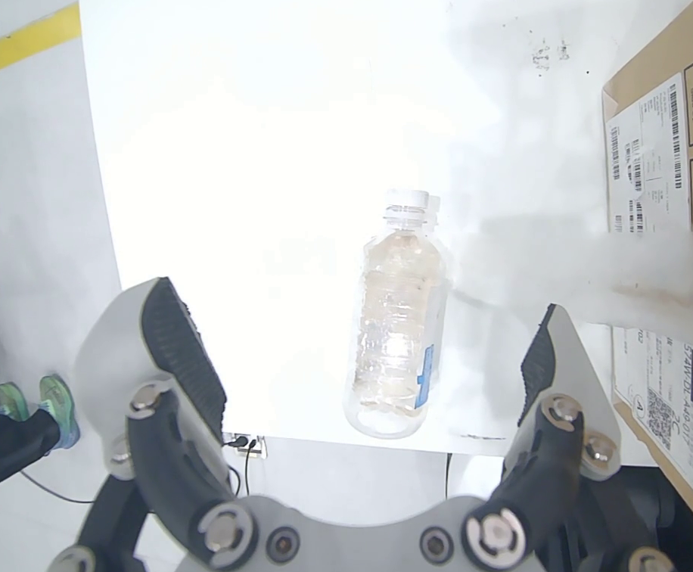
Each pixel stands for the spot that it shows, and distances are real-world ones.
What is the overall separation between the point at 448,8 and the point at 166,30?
24.5 centimetres

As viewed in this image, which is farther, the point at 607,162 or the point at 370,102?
the point at 370,102

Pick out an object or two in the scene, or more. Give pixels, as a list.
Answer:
- clear plastic bottle (396,325)

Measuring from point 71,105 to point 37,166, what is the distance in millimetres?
254

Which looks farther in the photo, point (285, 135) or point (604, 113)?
point (285, 135)

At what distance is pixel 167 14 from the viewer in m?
0.32

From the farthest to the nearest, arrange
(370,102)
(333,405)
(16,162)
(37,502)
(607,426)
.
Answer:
1. (37,502)
2. (16,162)
3. (333,405)
4. (370,102)
5. (607,426)

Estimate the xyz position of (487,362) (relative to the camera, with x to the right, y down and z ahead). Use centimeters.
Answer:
(11.7, 6.3, 29.2)

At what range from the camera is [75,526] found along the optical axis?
1487 millimetres

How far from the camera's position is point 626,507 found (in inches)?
2.68

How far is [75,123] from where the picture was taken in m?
1.12

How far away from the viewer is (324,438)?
0.35 m

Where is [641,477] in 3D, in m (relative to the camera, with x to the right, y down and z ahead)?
(0.554, 0.360, 0.618)

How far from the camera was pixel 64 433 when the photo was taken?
132.4cm

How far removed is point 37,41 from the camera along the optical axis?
3.620 ft

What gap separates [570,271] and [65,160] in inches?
56.96

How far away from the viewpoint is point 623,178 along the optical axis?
209mm

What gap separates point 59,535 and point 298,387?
1.97 meters
